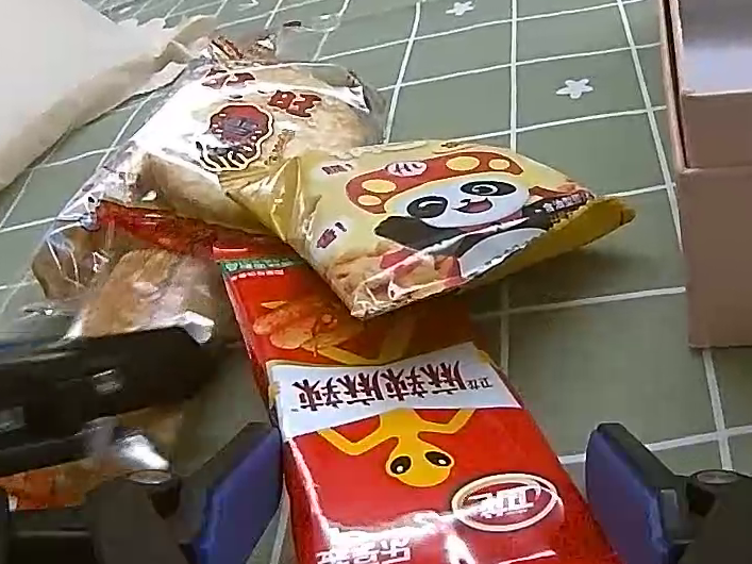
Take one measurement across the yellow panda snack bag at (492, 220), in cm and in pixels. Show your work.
Actual size ≈ 9.2 cm
Edges: (283, 239), (628, 208)
Size in the image = √((628 − 283)² + (239 − 208)²) = 346 px
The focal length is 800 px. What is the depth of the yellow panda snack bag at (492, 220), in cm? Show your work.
Distance from the camera = focal length × actual size / size in the image = 800 × 9.2 / 346 = 21.3 cm
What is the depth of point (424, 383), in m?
0.161
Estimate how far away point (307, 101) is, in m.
0.274
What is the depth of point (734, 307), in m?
0.171
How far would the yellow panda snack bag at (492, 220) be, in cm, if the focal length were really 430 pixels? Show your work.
Distance from the camera = focal length × actual size / size in the image = 430 × 9.2 / 346 = 11.4 cm
